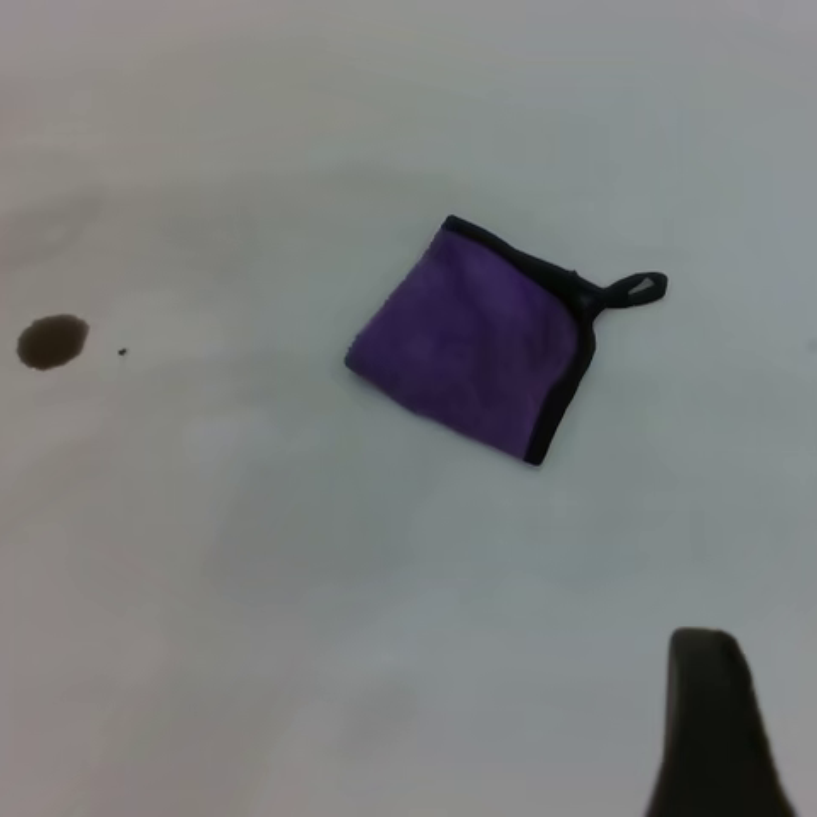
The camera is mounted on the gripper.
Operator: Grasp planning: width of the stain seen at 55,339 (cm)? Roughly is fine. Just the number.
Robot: 3
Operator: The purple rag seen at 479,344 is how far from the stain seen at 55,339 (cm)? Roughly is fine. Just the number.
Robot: 23
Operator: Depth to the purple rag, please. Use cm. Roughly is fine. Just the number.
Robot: 55
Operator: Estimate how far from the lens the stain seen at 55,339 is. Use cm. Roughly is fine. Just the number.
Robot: 56
